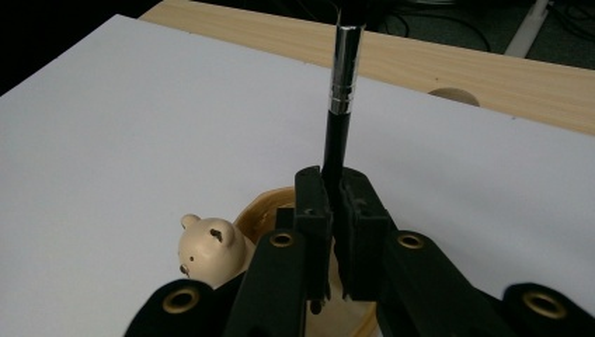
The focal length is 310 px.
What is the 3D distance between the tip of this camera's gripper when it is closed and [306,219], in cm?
3.7

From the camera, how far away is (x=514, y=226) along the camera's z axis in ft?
0.607

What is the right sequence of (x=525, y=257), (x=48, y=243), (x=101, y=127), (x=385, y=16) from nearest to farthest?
(x=525, y=257), (x=48, y=243), (x=101, y=127), (x=385, y=16)

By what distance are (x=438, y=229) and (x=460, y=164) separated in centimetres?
5.3

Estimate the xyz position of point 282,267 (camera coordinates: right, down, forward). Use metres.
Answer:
(-0.003, 0.020, 0.062)

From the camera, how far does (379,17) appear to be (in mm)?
1329

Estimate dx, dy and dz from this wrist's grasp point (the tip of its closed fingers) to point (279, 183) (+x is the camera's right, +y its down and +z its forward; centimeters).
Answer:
(-2.2, 0.5, 13.1)

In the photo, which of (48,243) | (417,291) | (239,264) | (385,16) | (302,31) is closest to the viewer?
(417,291)

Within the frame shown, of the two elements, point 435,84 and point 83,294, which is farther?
point 435,84

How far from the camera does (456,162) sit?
0.218m

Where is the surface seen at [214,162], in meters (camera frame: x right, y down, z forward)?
(-0.074, -0.005, 0.273)

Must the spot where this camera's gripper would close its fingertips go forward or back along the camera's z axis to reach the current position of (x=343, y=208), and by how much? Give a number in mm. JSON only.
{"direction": "back", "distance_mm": 25}

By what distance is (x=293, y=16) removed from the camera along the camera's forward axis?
125.5 cm

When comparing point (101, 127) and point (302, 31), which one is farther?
point (302, 31)

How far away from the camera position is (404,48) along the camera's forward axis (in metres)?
0.330

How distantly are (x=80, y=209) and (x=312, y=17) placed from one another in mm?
1201

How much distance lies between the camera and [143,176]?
28.5 centimetres

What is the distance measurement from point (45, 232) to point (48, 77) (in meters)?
0.297

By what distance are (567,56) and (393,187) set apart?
3.954 ft

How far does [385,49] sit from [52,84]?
0.460 m

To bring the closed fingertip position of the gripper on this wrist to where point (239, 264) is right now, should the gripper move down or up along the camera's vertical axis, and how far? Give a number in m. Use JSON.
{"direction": "down", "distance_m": 0.025}

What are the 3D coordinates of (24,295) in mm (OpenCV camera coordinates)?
(-219, 102, 244)

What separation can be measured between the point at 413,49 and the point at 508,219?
0.210m

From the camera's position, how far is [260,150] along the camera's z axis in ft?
0.879

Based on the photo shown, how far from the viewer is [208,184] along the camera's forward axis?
0.852 ft

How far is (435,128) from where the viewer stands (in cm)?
23.8

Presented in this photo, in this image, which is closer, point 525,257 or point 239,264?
point 239,264
